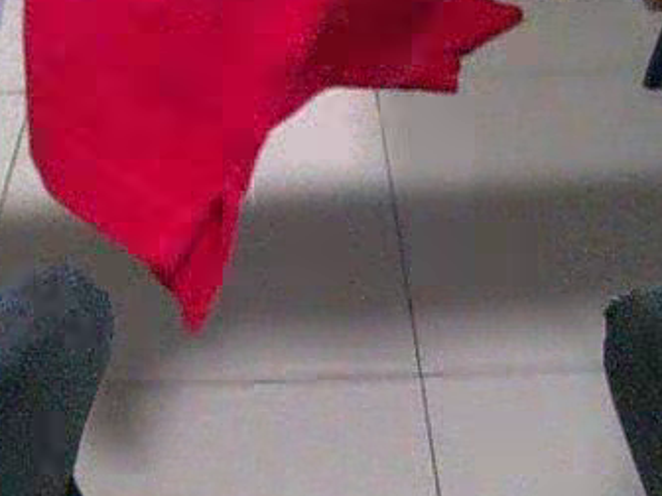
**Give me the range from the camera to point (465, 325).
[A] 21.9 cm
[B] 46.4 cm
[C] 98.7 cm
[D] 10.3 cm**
[C]

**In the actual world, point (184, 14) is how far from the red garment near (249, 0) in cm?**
1.9 cm

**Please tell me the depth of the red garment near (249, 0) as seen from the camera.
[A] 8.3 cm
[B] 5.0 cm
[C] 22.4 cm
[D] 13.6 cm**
[C]

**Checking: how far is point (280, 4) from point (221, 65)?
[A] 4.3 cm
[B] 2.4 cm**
[B]

